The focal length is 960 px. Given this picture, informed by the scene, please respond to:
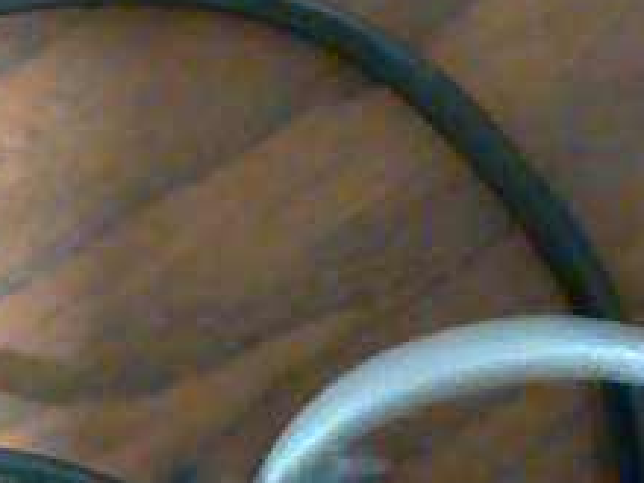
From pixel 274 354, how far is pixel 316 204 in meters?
0.02

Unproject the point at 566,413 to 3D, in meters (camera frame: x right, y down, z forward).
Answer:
(0.025, 0.018, 0.102)

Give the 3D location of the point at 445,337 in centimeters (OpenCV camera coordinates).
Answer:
(1.3, 1.0, 10.5)

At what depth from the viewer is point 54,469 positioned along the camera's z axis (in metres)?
0.12

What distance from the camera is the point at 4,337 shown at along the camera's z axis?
0.12 meters

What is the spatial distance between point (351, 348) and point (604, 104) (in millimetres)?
37

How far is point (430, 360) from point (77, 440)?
0.04 meters

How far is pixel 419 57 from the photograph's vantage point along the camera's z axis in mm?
106

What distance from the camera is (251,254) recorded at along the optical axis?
4.37 inches

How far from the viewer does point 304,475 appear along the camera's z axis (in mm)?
106

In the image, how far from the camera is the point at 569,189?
103 millimetres

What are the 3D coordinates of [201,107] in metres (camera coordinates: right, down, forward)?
(-0.015, -0.016, 0.113)

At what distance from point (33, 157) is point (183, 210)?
0.072 feet

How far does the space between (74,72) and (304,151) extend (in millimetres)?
32

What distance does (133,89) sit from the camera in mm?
116

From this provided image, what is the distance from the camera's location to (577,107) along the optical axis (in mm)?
103

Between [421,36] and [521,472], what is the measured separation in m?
0.05

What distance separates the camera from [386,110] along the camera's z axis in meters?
0.11
